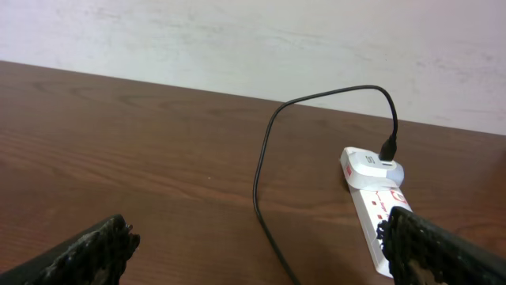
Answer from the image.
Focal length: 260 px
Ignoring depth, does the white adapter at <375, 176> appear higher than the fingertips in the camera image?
Yes.
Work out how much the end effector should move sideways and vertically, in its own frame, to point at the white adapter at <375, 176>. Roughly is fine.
You'd move 16 centimetres right and 11 centimetres down.
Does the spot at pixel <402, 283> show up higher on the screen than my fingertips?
No.
